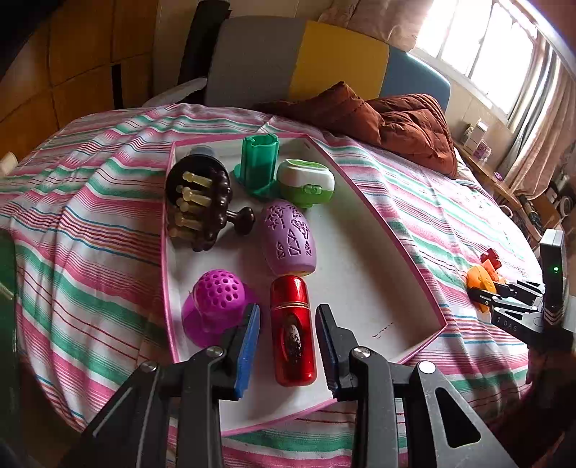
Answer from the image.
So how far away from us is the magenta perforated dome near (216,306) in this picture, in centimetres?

11 centimetres.

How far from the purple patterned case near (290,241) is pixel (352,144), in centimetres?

30 centimetres.

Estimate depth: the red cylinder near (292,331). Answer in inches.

5 inches.

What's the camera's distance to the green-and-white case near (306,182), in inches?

7 inches.

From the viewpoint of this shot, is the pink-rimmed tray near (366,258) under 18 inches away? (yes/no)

Yes.

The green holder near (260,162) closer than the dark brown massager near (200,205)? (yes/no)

No.

